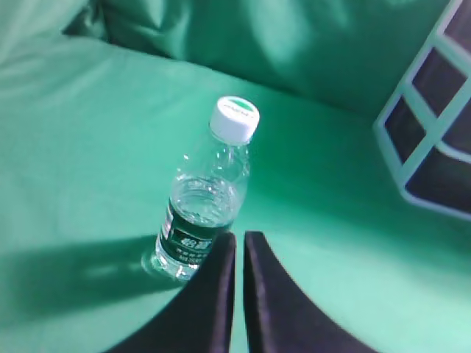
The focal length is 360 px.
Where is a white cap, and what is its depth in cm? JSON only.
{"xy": [236, 117], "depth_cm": 23.6}
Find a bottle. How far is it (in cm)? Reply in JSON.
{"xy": [211, 179], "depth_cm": 27.6}
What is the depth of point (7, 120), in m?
0.440
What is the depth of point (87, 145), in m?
0.445
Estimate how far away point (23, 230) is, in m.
0.331
